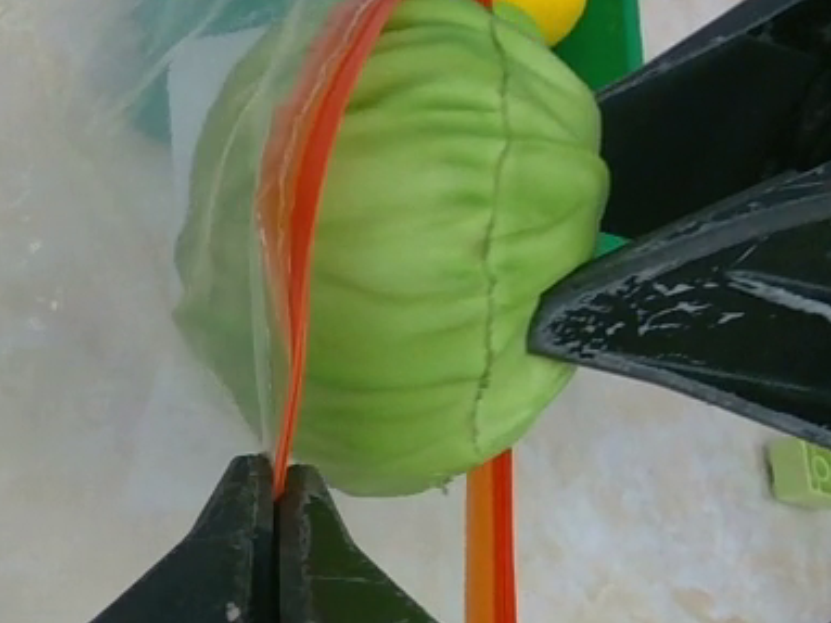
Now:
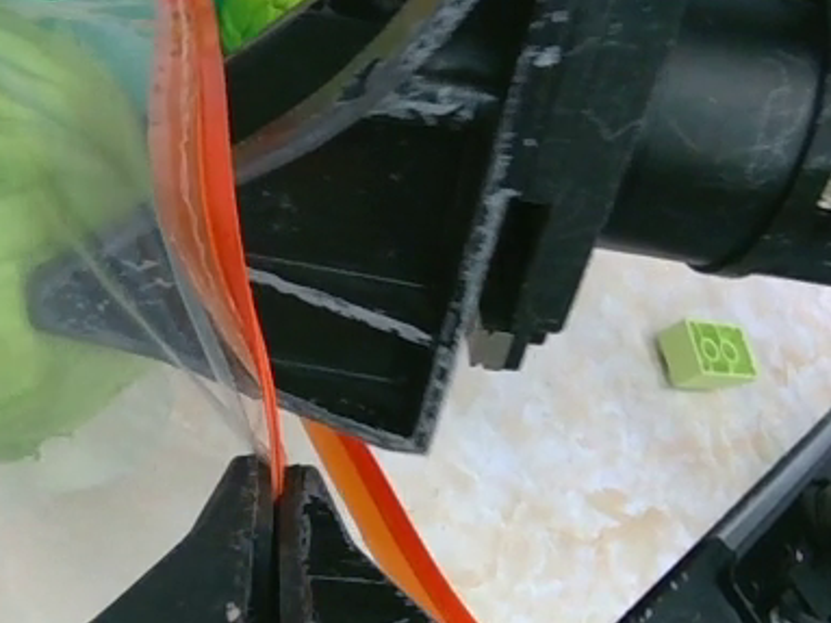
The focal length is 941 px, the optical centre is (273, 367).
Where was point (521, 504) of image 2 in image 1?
[607, 586]
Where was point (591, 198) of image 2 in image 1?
moved
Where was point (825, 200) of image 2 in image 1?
moved
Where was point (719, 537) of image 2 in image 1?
out of view
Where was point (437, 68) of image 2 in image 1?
moved
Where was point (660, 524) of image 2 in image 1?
out of view
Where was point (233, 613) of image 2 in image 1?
on the gripper
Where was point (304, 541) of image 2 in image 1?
on the gripper
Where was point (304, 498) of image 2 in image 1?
on the gripper
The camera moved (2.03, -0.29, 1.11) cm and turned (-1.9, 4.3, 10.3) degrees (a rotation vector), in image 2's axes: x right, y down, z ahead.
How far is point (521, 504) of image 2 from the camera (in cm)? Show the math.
Same point in image 1: (607, 586)
Lens distortion: small
Without the rotation = (607, 586) rotated by (1.9, -4.3, -10.3) degrees = (558, 494)
Disparity in x = 558 - 521 = 37 px
Pixels from centre = 558 - 273 = 285 px
Depth = (focal length * move right - pixels from centre * move ahead) / disparity = (941 * 2.03 - 285 * 1.11) / 37 = (1910.23 - 316.35) / 37 = 1593.88 / 37 = 43.1 cm
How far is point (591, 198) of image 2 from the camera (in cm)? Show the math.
Same point in image 1: it moved, so can't triangulate
Depth: about 15.4 cm
